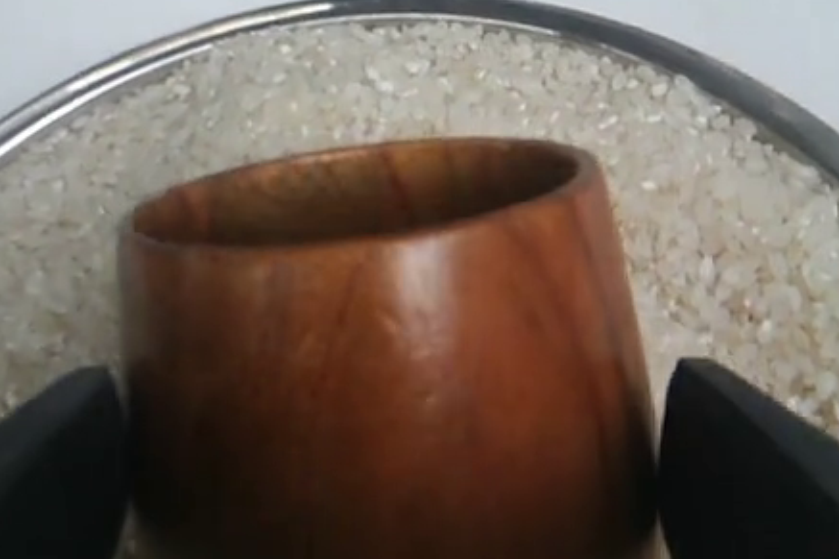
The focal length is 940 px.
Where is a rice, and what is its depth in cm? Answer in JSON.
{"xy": [767, 273], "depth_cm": 17.0}
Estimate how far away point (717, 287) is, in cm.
17.1
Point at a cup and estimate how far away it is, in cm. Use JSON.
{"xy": [390, 406], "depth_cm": 9.4}
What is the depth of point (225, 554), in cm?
10.1
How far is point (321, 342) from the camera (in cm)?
9.4
